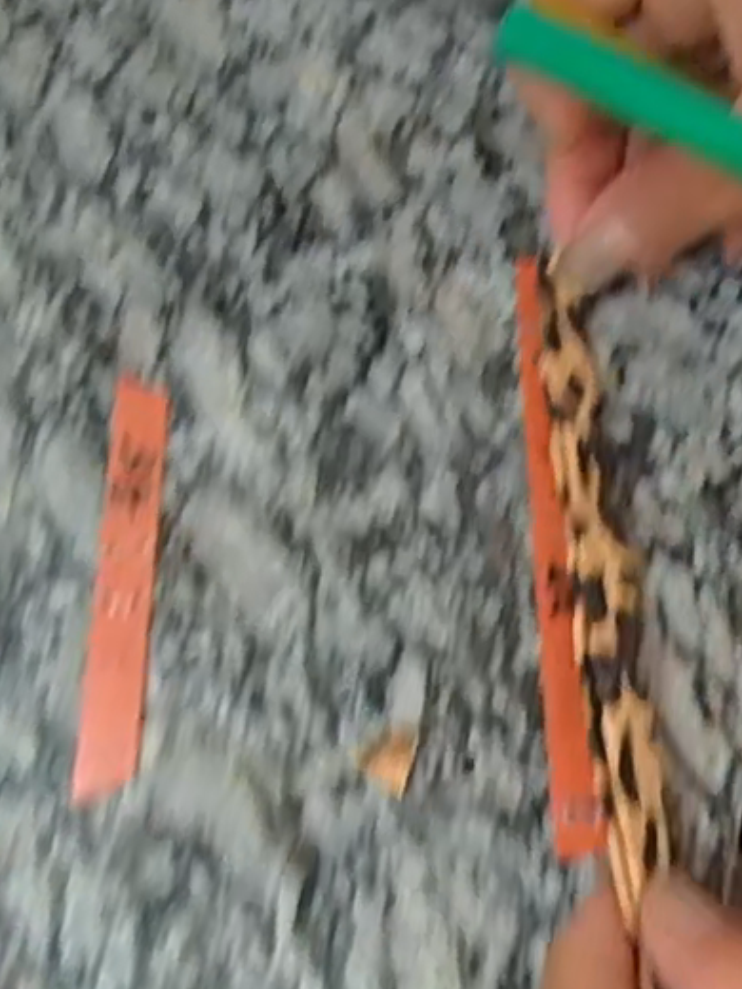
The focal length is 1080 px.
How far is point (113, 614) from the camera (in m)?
0.222
